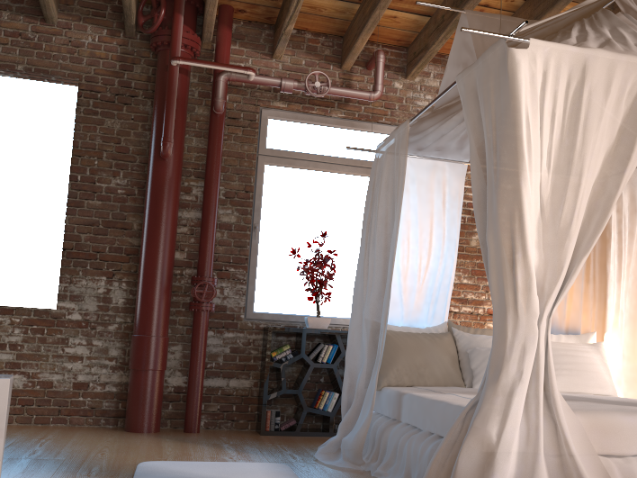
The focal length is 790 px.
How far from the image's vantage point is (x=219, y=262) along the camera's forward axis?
6.55 meters

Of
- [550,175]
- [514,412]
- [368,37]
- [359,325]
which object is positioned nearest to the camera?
[514,412]

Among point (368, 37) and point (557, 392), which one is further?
point (368, 37)

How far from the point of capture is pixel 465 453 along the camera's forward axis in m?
3.17

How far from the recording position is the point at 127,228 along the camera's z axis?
21.2ft

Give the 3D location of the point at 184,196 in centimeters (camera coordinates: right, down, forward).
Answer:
(-106, -34, 656)

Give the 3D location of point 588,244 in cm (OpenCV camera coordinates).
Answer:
(117, 2, 334)

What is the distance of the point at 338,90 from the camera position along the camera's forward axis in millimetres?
6494

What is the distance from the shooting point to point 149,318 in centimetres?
610

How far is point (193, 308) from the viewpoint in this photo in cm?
621

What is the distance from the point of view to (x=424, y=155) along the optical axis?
5.60m

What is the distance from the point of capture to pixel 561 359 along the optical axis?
210 inches

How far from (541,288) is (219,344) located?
364 cm

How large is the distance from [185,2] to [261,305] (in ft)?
8.09

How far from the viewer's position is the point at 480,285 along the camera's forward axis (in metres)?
6.95

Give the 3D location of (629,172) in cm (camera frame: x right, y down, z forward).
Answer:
(137, -30, 340)

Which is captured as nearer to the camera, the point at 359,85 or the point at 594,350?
the point at 594,350

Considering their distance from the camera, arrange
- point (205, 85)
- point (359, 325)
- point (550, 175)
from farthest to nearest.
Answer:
point (205, 85) > point (359, 325) > point (550, 175)

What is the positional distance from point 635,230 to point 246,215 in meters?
3.07

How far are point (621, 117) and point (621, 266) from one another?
2.44 m

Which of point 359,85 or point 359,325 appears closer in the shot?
point 359,325

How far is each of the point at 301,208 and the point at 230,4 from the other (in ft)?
5.66

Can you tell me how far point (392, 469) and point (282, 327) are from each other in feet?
7.42
